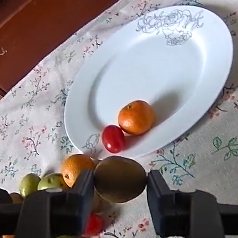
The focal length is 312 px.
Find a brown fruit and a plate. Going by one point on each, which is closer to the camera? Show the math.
Brown fruit: at (120, 179), depth ≈ 13.8 cm
Plate: at (190, 56), depth ≈ 31.3 cm
Depths: 13.8 < 31.3
Closer: brown fruit
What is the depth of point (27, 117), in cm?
44.9
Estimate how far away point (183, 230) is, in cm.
9.7
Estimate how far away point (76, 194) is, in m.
0.107
